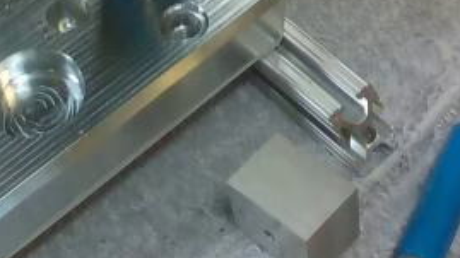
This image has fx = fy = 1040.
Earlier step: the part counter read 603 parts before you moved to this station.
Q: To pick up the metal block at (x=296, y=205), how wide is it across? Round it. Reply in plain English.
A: I'd put it at 3 cm.
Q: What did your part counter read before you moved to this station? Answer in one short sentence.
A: The part counter read 603 parts.
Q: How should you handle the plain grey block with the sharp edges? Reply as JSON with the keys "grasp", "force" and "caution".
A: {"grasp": "close the jaws on two opposite flat sides", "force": "firm enough that it does not slip", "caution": "avoid knocking its corners against nearby parts"}
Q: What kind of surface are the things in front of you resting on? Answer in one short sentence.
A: They are resting on a grey, mottled surface with a scuffed look.
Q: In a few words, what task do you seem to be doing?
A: Probably picking up or placing metal parts
